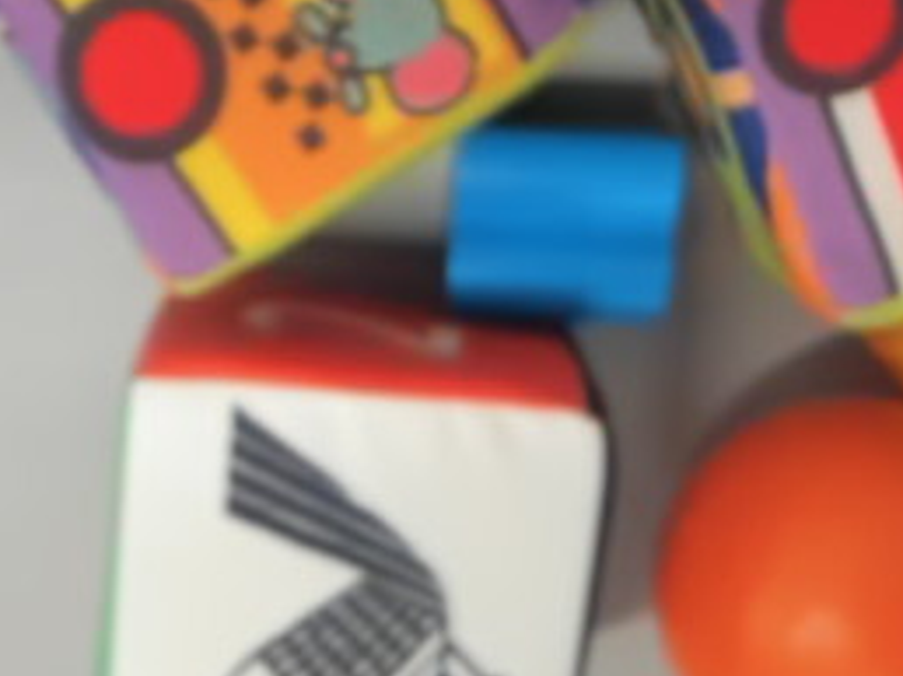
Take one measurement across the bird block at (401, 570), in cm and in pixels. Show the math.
Real span: about 7.7 cm
Edge pixels: (119, 536), (588, 594)
Span in the image = sqrt((588 - 119)^2 + (594 - 536)^2) = 473 px
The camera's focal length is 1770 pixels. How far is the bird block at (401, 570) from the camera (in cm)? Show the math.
Distance = focal length * real span / span in the image = 1770 * 7.7 / 473 = 28.8 cm
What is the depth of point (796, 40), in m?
0.262
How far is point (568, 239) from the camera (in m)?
0.320
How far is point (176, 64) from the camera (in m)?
0.265
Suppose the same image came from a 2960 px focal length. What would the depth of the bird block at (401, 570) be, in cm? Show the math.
Distance = focal length * real span / span in the image = 2960 * 7.7 / 473 = 48.2 cm
